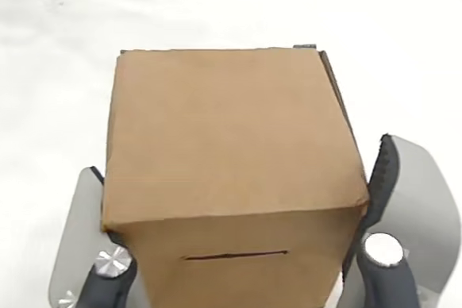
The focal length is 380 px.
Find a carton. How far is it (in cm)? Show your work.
Position in the image: (230, 158)
Edge pixels: (106, 187), (366, 183)
Span in the image = sqrt((366 - 106)^2 + (187 - 183)^2) = 260 px
Real span: about 7.3 cm
Depth = focal length * real span / span in the image = 380 * 7.3 / 260 = 10.7 cm
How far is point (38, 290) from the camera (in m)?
0.17
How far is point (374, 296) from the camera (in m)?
0.07
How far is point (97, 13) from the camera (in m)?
0.32
